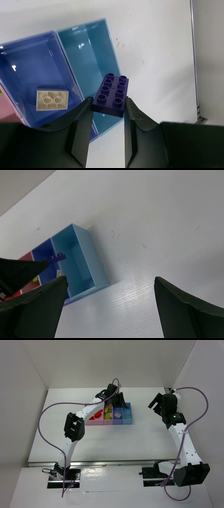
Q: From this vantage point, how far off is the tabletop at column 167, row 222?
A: 37.7 centimeters
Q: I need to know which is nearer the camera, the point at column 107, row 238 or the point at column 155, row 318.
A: The point at column 155, row 318
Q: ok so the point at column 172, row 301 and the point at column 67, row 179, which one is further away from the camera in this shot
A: The point at column 67, row 179
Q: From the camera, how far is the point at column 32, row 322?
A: 8.9 centimeters
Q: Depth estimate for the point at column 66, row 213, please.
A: 50.6 centimeters
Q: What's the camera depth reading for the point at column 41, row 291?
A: 10.5 centimeters
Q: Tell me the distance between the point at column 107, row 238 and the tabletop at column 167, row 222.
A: 15.4 centimeters
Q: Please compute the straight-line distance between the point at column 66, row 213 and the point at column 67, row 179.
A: 10.8 centimeters
